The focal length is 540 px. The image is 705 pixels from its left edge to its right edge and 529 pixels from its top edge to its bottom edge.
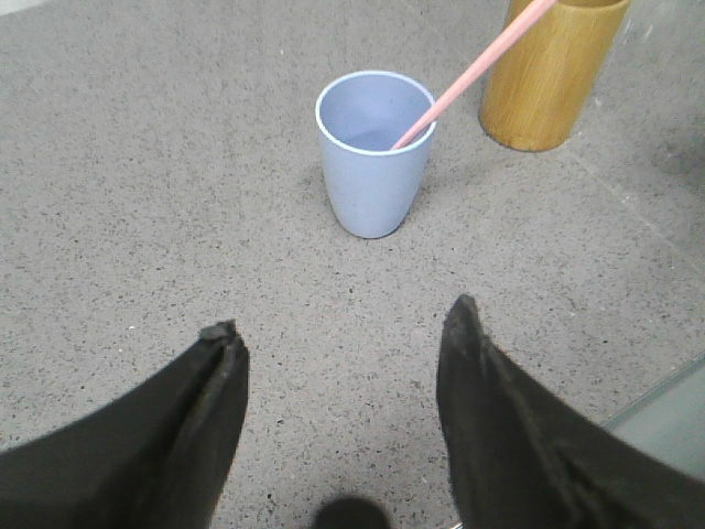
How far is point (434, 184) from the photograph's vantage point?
450 mm

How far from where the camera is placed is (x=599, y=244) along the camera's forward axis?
1.365ft

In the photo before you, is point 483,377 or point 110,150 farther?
point 110,150

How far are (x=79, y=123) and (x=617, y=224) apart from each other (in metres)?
0.467

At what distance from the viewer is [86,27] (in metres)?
0.576

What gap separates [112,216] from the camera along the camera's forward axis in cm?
42.7

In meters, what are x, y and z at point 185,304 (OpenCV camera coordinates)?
(-0.118, 0.046, 0.382)

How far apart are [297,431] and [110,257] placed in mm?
195

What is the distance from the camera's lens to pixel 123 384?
0.347 metres

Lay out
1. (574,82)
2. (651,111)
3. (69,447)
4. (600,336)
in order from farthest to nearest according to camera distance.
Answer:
1. (651,111)
2. (574,82)
3. (600,336)
4. (69,447)

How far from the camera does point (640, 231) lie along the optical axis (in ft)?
1.390

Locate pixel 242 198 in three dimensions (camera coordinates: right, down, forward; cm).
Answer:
(-9.0, -3.3, 43.9)

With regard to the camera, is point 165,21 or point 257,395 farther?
point 165,21

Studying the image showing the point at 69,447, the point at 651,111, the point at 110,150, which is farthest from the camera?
the point at 651,111

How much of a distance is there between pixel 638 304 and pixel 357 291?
199 millimetres

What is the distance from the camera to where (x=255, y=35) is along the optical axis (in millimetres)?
572

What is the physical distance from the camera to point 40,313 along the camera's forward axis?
376mm

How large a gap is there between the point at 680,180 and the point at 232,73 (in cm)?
41.6

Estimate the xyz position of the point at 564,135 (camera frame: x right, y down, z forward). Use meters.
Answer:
(0.181, -0.090, 0.465)

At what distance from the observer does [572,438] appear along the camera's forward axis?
7.6 centimetres

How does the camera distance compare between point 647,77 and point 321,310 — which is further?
point 647,77

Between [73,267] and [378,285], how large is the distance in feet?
0.735

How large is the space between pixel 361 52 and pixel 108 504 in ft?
1.788
